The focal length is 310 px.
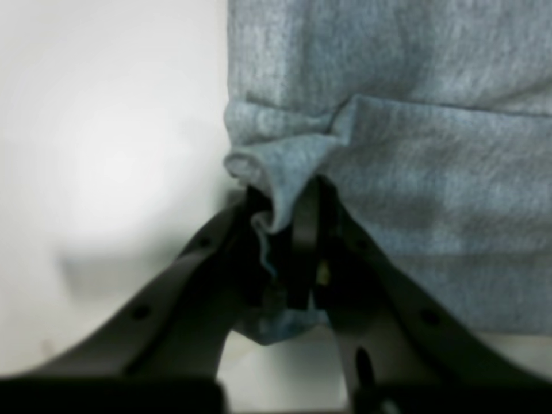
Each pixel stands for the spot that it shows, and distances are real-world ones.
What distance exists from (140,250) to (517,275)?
7.57 inches

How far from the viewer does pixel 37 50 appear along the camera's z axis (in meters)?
0.126

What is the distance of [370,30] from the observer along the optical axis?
12.5 cm

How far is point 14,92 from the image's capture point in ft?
0.425

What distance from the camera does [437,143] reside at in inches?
5.29

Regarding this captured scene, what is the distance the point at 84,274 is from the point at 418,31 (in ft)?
0.618

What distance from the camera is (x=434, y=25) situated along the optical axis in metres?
0.133

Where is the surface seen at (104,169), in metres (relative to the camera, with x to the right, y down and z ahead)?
(-0.074, -0.016, 0.141)

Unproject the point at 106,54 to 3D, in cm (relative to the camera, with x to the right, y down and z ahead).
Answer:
(-6.7, -6.0, 12.8)

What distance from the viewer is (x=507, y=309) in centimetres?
15.7

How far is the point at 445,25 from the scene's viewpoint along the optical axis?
0.439 feet

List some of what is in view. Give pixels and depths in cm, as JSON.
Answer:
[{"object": "T-shirt", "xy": [467, 190], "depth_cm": 14.1}]

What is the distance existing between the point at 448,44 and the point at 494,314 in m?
0.136

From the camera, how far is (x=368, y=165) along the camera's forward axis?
0.446 feet
